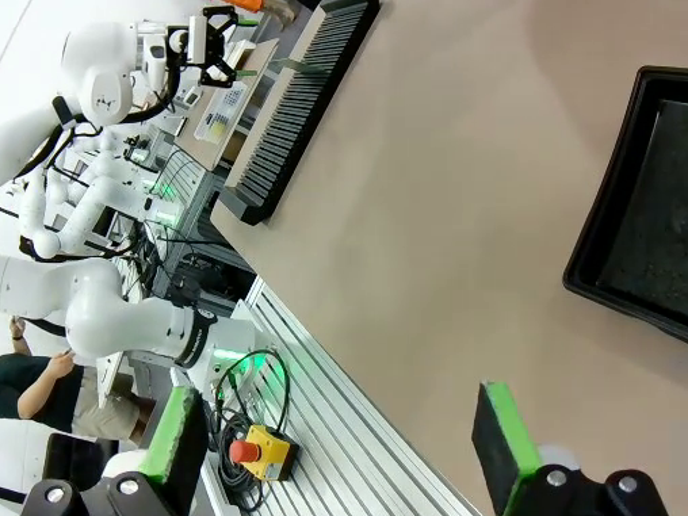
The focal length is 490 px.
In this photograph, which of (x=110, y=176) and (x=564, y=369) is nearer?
(x=564, y=369)

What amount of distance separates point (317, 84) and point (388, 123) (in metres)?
0.249

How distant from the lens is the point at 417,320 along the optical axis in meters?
0.467

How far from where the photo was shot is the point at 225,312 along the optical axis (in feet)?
7.395

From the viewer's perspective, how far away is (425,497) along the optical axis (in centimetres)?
55.6

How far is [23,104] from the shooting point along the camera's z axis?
4.021m

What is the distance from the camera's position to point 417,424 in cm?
41.7

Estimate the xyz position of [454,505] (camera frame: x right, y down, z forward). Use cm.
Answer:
(13.4, 29.6, 52.4)

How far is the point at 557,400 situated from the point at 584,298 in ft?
0.254

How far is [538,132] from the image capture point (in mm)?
423

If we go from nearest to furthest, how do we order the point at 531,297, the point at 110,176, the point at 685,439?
the point at 685,439
the point at 531,297
the point at 110,176

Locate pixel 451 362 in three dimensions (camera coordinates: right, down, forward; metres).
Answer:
(0.095, 0.091, 0.414)

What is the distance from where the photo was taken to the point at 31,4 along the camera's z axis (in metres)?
3.639

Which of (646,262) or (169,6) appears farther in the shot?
(169,6)

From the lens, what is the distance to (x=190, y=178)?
2.101 meters

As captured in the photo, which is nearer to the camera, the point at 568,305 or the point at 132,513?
the point at 132,513

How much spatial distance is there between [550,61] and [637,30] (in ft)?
0.331

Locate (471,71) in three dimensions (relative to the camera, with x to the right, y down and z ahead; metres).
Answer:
(0.152, -0.219, 0.532)

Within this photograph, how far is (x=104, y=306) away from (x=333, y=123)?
529mm

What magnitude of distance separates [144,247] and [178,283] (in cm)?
25.5

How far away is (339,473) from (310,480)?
72 mm

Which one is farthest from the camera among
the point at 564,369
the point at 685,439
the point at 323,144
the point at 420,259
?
the point at 323,144

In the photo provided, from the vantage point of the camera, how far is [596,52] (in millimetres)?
389
